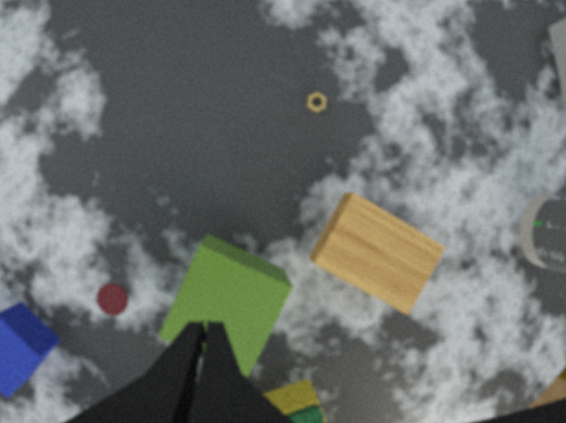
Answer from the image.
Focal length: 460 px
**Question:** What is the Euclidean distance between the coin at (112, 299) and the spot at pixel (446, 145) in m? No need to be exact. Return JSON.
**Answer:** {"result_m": 0.21}

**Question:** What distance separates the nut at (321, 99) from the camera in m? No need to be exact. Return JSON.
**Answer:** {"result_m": 0.25}

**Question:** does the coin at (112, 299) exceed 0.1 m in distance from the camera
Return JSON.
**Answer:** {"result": true}

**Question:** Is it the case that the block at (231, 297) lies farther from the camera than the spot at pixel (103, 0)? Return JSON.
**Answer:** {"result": false}

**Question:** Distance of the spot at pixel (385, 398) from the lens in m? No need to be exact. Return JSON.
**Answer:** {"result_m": 0.26}

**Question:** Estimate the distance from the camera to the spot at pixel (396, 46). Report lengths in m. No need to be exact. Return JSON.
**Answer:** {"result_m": 0.25}

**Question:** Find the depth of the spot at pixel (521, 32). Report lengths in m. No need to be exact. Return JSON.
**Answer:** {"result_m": 0.26}

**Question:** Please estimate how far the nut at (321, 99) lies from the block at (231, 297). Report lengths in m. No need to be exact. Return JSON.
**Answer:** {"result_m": 0.12}

